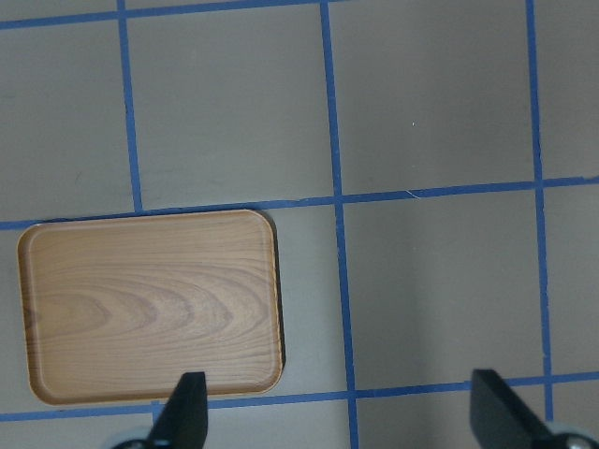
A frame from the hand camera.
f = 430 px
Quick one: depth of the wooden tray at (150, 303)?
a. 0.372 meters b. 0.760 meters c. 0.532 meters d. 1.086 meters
c.
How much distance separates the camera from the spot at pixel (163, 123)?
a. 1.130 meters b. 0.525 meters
b.
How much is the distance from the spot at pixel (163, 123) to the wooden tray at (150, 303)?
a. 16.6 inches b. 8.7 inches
b.
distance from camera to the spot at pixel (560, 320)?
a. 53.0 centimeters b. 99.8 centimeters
a.
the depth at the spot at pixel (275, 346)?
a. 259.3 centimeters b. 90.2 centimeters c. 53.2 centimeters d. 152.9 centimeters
c.
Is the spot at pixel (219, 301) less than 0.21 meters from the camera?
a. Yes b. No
b.
